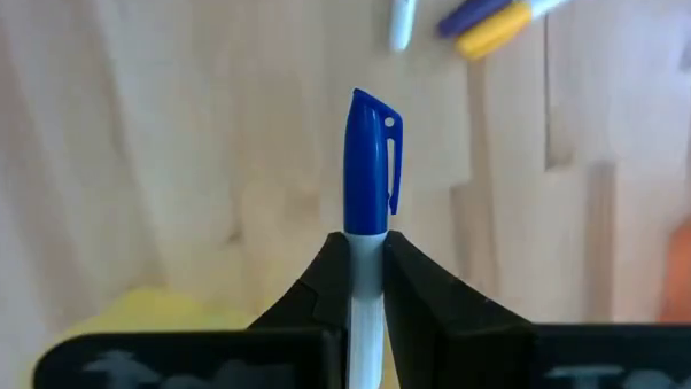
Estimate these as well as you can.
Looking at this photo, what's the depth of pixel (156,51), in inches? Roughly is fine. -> ~7 in.
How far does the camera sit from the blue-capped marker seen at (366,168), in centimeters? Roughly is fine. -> ~10 cm.
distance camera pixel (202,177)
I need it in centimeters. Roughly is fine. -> ~20 cm.
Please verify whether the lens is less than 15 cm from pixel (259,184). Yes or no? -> No.
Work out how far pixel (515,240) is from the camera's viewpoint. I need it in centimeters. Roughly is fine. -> ~23 cm.
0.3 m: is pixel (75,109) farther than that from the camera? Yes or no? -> No.
